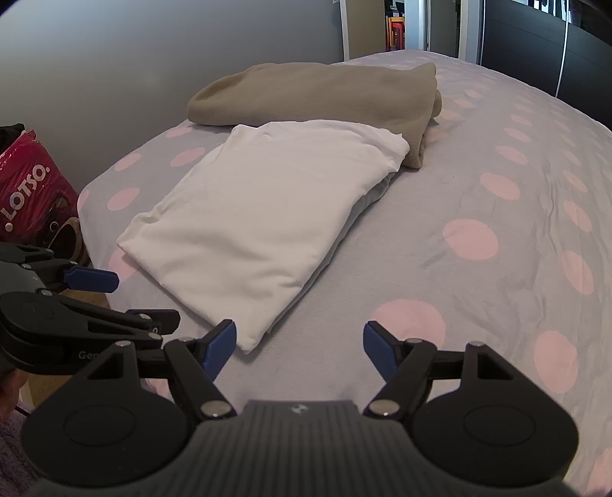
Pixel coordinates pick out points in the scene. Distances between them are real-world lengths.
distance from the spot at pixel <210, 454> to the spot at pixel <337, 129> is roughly 41 cm
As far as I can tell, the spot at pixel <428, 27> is 223 cm from the camera.
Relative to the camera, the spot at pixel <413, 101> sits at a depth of 38 cm.
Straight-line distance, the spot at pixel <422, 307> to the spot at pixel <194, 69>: 149 cm.
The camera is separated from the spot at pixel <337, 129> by 38 cm.
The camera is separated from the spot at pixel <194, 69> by 114 cm.
